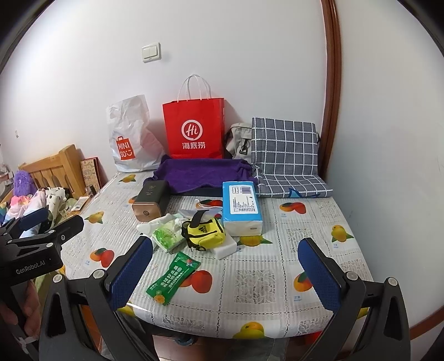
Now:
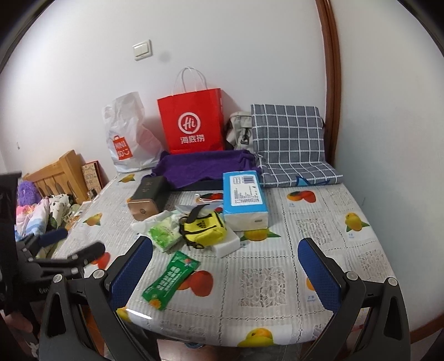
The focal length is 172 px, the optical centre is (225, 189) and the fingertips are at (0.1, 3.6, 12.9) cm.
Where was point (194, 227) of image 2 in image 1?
[196, 231]
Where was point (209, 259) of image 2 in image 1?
[208, 260]
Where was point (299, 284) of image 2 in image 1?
[287, 285]
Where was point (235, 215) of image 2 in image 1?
[233, 222]
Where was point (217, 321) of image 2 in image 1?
[216, 315]
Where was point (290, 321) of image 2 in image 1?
[279, 317]
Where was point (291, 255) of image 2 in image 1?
[281, 260]
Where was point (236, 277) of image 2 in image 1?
[232, 277]
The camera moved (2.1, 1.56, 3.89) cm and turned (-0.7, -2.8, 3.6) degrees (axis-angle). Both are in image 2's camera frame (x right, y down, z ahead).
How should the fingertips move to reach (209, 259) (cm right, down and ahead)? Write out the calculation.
In image 1: (208, 260)
Lens distortion: small
With the camera's turn undone = (208, 260) rotated by (0.7, 2.8, -3.6) degrees = (221, 258)
Shift in x = 221 − 209 = 12 px
Pixels from centre = 221 − 225 = -4 px
Depth = (focal length × move right − pixels from centre × move ahead) ÷ shift = (172 × 2.1 − (-4) × 3.89) ÷ 12 = (361.2 − (-15.56)) ÷ 12 = 376.76 ÷ 12 = 31.4 cm
Right of the camera ≈ -3.1 cm
Down from the camera ≈ 13.7 cm
From the fingertips = (right, down, depth) − fingertips = (-3.1, 13.7, 31.4) − (0.1, 3.6, 12.9) = (-3.2, 10.1, 18.5) cm
Between the fingers? no
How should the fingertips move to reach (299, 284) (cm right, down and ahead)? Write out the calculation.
In image 1: (287, 285)
Lens distortion: too large to triangulate
Depth by eye ≈ 24.0 cm
Right of the camera ≈ 12.7 cm
Down from the camera ≈ 16.2 cm
From the fingertips = (right, down, depth) − fingertips = (12.7, 16.2, 24.0) − (0.1, 3.6, 12.9) = (12.6, 12.6, 11.1) cm
Between the fingers? no
